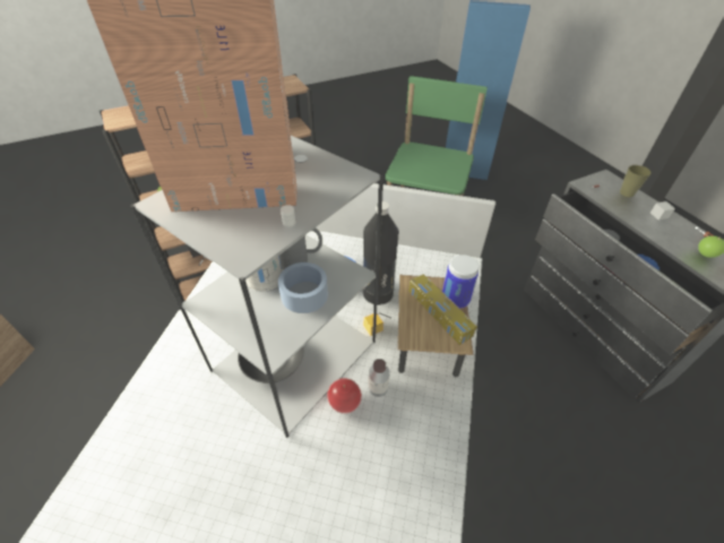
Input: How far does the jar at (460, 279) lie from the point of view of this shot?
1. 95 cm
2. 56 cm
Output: 1
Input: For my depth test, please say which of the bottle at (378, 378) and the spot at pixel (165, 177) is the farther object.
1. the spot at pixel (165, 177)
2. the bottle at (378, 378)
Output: 2
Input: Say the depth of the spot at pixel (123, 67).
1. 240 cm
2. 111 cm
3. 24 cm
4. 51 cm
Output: 4
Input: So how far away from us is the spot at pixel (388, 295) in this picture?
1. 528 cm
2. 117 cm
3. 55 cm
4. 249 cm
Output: 2
